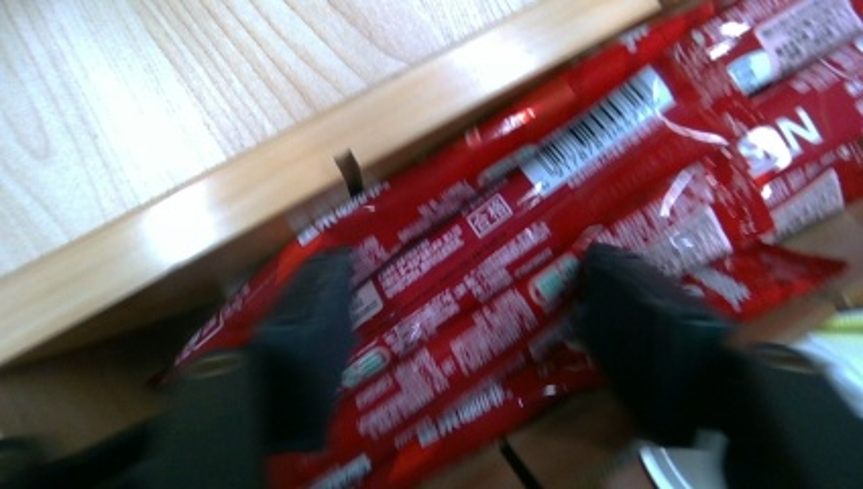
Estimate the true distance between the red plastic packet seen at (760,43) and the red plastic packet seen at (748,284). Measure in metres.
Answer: 0.059
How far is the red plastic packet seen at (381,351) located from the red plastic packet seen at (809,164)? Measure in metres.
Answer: 0.109
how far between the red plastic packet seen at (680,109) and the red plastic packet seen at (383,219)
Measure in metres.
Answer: 0.070
